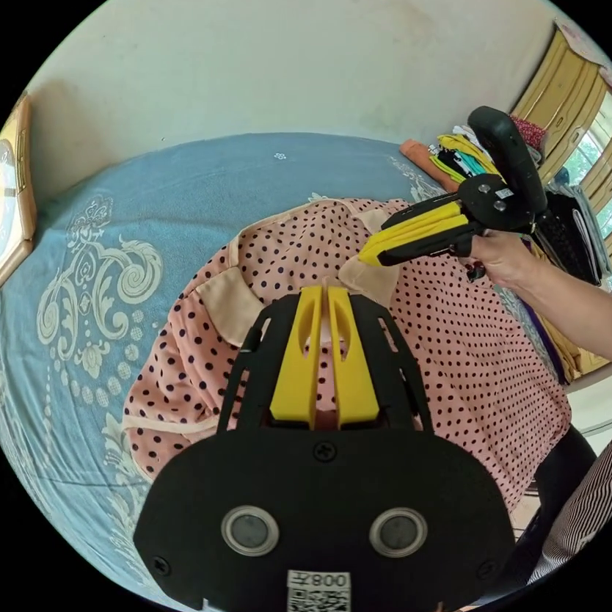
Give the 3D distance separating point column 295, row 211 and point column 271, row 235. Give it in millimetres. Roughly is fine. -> 57
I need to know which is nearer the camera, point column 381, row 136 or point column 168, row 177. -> point column 168, row 177
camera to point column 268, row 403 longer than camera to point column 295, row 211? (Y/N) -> N
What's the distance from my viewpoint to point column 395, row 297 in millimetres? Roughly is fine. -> 250
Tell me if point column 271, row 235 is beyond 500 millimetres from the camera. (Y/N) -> N
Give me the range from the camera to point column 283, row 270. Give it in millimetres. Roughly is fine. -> 225
